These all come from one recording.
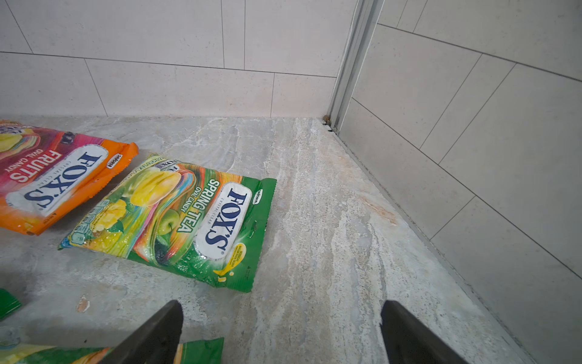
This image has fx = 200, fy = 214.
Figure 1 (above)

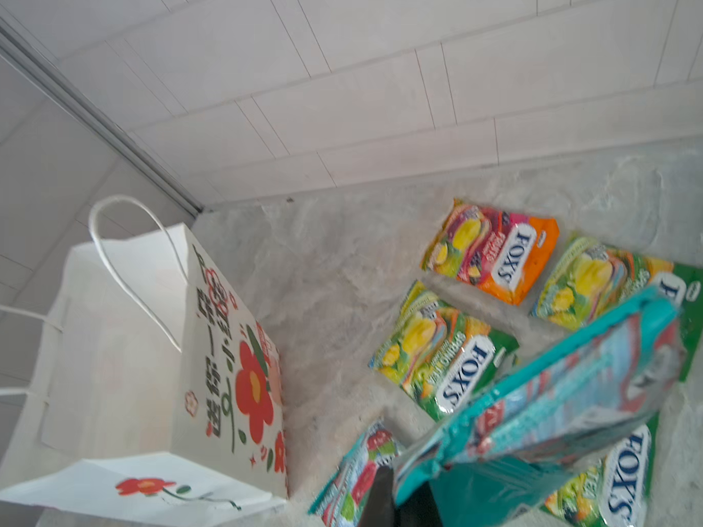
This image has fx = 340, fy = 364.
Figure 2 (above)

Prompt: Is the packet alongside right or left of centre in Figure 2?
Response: right

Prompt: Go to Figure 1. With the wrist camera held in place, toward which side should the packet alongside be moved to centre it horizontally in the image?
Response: right

